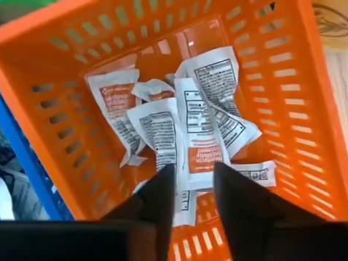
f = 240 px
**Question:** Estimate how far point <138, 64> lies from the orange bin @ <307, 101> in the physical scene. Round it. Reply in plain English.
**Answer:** About 0.09m apart.

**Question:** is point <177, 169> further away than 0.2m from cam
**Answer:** No.

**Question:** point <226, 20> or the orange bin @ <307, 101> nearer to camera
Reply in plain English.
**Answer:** The orange bin @ <307, 101>, by the look of it.

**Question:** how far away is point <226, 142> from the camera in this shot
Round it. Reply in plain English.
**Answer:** Estimated at 0.14m.

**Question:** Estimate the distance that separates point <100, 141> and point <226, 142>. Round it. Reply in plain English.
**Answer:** 0.07m or so.

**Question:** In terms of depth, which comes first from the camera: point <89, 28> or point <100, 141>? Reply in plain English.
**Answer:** Point <89, 28> is the nearer one.

